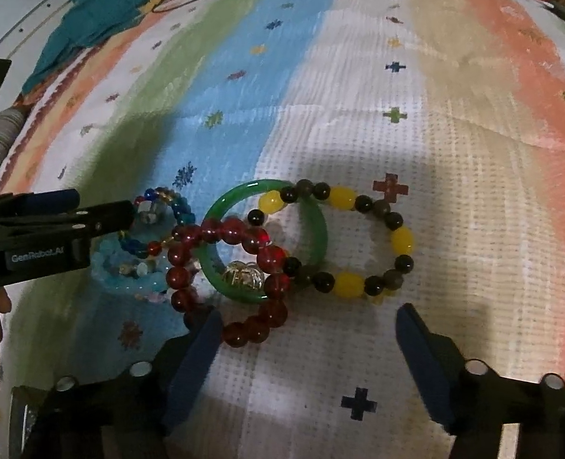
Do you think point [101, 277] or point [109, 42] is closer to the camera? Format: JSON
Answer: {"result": "point [101, 277]"}
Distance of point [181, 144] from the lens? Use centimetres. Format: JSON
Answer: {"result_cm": 22.1}
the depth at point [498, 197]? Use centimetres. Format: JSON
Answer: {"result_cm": 13.5}
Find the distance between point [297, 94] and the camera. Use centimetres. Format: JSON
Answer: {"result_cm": 21.0}
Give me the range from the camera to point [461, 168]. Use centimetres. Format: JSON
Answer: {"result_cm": 14.9}
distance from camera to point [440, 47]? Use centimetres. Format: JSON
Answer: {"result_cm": 21.0}
